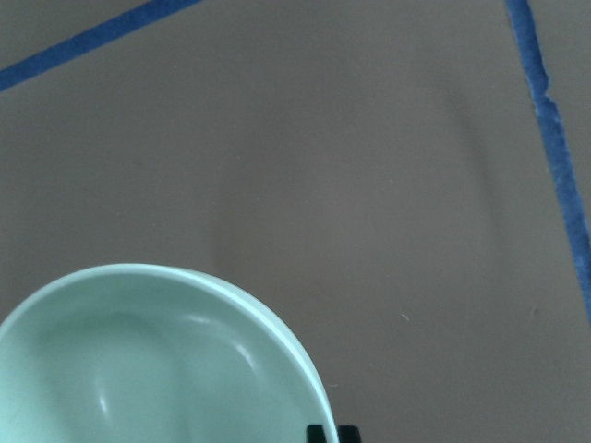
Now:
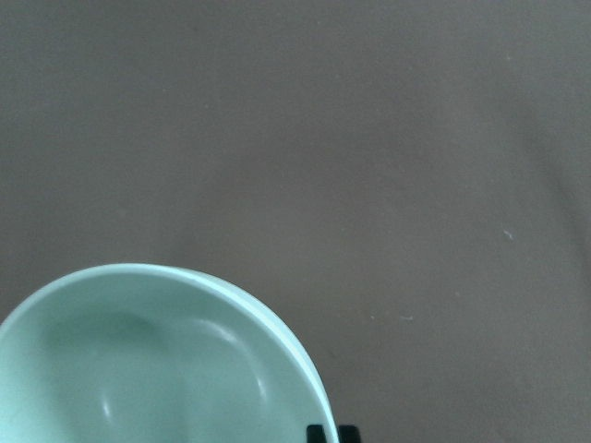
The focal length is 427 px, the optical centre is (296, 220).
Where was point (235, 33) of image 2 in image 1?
[170, 168]
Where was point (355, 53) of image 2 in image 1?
[269, 181]
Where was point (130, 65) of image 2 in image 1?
[87, 195]
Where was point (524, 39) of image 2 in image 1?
[400, 167]
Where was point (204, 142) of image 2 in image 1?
[154, 254]
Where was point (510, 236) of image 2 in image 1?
[405, 319]
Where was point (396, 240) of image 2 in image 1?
[316, 326]
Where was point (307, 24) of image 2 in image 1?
[229, 159]
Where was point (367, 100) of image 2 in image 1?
[282, 217]
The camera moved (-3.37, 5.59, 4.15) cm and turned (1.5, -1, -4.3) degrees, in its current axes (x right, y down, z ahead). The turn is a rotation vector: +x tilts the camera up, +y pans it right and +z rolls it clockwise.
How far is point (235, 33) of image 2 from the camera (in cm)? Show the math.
In image 1: (170, 168)
Lens distortion: small
Corrected for the turn = (170, 168) rotated by (-1.5, 1, 4.3) degrees = (182, 171)
Shift in y = 171 - 33 = 138 px
Pixels from centre = 171 - 220 = -49 px
Depth = (focal length · move down - pixels from centre · move ahead) / shift = (427 · 5.59 - (-49) · 4.15) / 138 = (2386.93 - (-203.35)) / 138 = 2590.28 / 138 = 18.8 cm
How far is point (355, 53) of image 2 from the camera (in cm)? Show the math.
In image 1: (269, 181)
Lens distortion: small
Corrected for the turn = (269, 181) rotated by (-1.5, 1, 4.3) degrees = (279, 191)
Shift in y = 191 - 53 = 138 px
Pixels from centre = 191 - 220 = -29 px
Depth = (focal length · move down - pixels from centre · move ahead) / shift = (427 · 5.59 - (-29) · 4.15) / 138 = (2386.93 - (-120.35)) / 138 = 2507.28 / 138 = 18.2 cm
